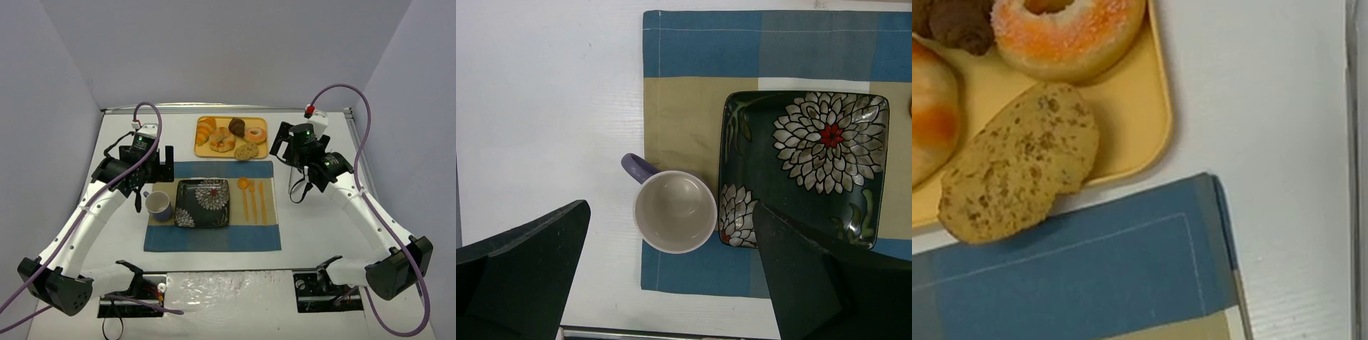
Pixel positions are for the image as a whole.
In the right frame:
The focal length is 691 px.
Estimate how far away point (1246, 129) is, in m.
0.404
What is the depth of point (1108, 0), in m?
0.400
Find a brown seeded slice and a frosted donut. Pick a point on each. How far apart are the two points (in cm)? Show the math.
Brown seeded slice: pixel (1023, 163), depth ≈ 39.4 cm
Frosted donut: pixel (1069, 9), depth ≈ 40.3 cm
Offset across the image ≈ 9.5 cm
Depth offset = 40.3 - 39.4 = 0.9 cm
Straight-line distance = sqrt(offset across the image^2 + depth offset^2) = sqrt(9.5^2 + 0.9^2) = 9.5 cm
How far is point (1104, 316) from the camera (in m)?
0.405
